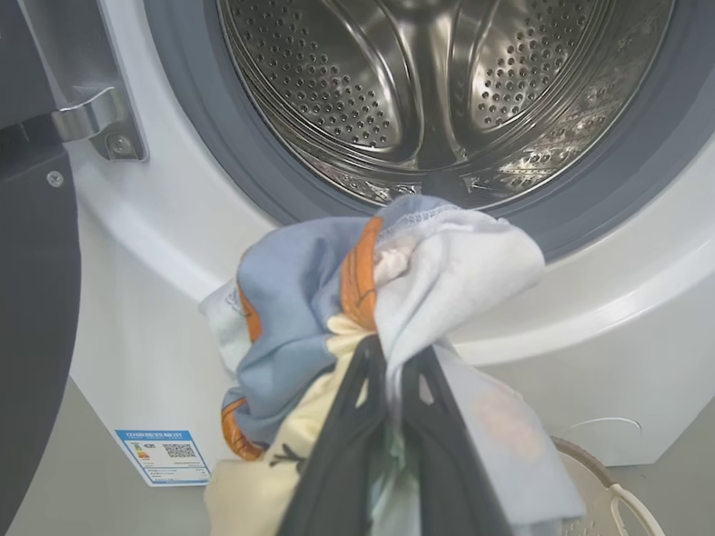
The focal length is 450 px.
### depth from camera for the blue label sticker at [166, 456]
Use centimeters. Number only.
43.8

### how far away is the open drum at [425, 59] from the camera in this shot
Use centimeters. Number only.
51.1

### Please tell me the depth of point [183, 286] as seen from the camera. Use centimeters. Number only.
30.7

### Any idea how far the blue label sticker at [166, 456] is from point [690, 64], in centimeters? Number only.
51.2

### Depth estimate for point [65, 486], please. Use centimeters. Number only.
50.3

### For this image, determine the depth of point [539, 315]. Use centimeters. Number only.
34.5

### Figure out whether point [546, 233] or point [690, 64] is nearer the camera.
point [690, 64]

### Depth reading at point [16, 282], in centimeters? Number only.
20.5

